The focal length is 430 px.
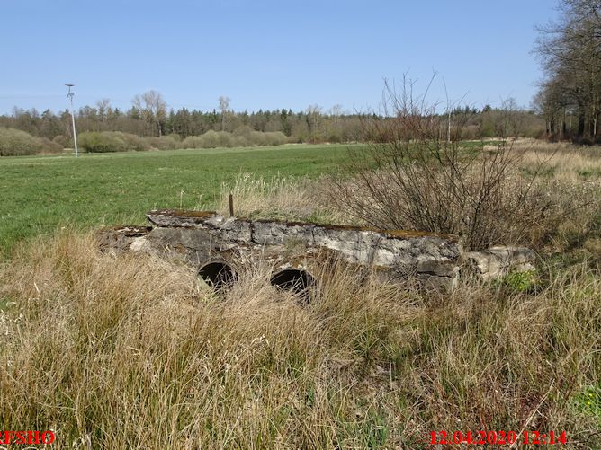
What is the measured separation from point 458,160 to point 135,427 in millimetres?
5135

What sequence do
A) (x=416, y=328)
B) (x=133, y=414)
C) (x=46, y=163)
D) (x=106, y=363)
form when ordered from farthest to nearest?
(x=46, y=163), (x=416, y=328), (x=106, y=363), (x=133, y=414)

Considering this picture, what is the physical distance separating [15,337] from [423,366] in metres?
2.87

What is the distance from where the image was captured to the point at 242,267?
556 cm

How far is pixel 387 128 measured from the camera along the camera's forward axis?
6.20 metres

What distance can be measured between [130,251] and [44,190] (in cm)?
1369

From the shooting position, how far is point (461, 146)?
5.87 meters

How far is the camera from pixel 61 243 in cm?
583

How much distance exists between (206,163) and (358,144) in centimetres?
2944

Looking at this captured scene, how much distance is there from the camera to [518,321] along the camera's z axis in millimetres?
3484

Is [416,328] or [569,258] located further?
[569,258]

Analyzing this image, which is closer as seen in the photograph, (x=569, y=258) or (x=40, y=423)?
(x=40, y=423)

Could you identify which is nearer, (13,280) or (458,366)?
(458,366)

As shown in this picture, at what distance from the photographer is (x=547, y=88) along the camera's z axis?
137 ft

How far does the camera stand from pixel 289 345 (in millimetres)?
3337

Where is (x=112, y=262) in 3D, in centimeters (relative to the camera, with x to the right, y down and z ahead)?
(-221, 44, 497)

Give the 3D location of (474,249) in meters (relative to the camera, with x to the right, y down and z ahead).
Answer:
(2.43, 0.34, 5.96)

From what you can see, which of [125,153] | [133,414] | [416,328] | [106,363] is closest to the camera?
[133,414]

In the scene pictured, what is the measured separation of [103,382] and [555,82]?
4509cm

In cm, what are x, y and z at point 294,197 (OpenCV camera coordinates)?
(-13, -64, 971)

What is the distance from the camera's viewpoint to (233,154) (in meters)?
55.9

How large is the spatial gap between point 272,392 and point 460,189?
4.19m

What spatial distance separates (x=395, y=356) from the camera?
3.57 m
